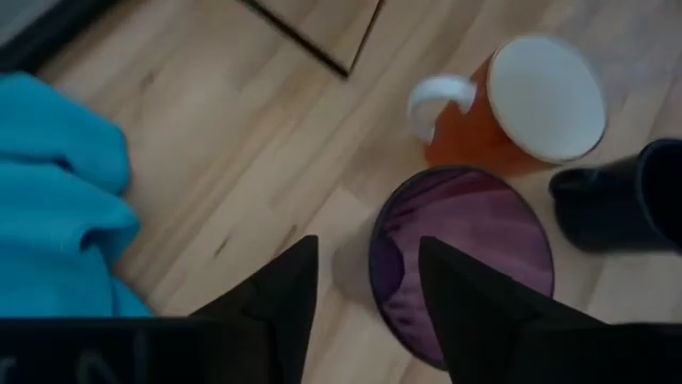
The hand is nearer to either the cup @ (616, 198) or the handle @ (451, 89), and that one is the handle.
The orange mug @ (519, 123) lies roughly seventeen centimetres from the fingertips.
